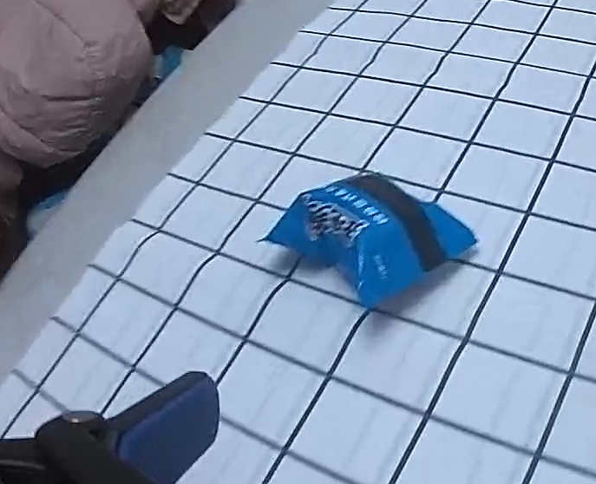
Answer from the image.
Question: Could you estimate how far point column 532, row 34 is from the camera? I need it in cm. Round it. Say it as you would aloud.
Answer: thirty-nine centimetres

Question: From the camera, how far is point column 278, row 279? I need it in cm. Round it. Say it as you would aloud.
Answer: thirty-two centimetres

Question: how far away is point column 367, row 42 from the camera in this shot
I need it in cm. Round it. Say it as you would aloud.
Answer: forty-four centimetres

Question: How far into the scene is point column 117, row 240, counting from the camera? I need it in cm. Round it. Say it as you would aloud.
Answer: thirty-eight centimetres

